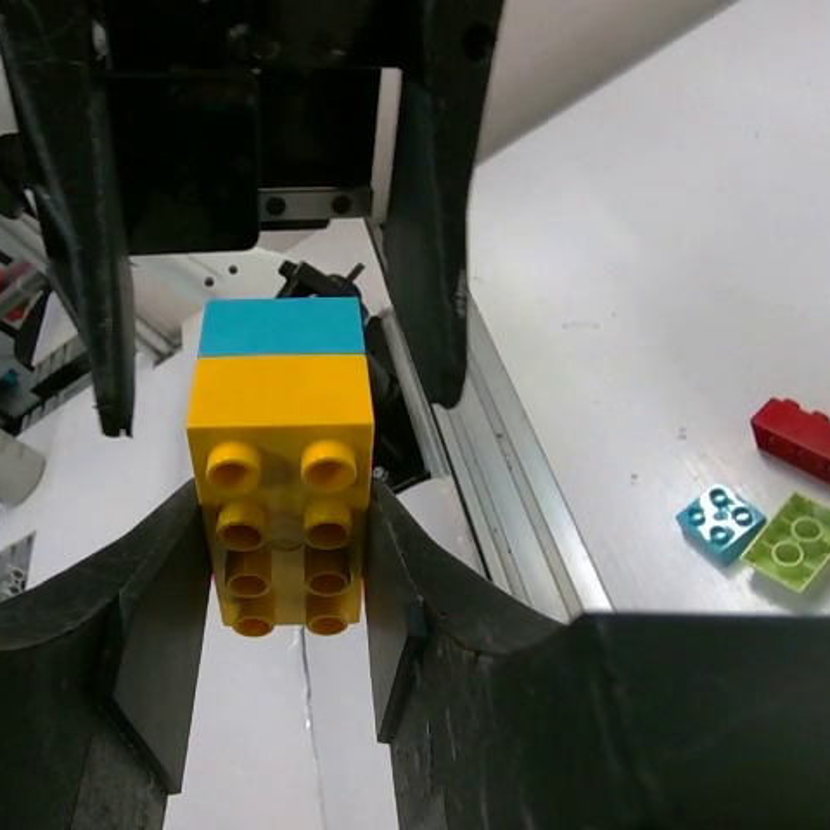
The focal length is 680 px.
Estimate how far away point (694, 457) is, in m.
0.413
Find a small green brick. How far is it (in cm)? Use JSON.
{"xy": [804, 540], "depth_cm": 33.6}
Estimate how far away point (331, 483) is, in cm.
11.8
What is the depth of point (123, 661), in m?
0.077
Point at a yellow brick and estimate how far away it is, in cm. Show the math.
Location: (274, 419)
Edge pixels: (200, 497), (367, 492)
Size in pixels = √((367 - 200)² + (497 - 492)²) = 167 px
Physical size ≈ 3.0 cm
Distance = focal length · physical size / size in pixels = 680 · 3.0 / 167 = 12.2 cm
